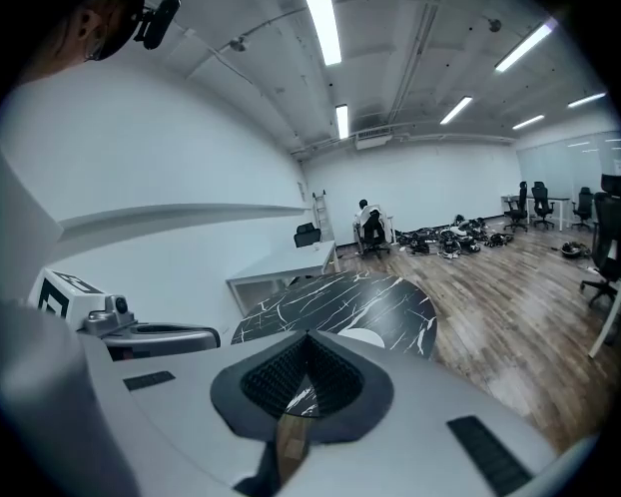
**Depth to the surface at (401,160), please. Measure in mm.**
3708 millimetres

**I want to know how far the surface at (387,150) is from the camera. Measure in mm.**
3762 millimetres

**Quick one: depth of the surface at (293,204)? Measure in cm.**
319.7 centimetres

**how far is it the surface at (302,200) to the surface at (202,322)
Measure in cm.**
347.3 centimetres

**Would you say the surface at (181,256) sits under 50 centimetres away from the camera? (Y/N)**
N

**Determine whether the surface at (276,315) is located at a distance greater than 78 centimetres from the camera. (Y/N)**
N

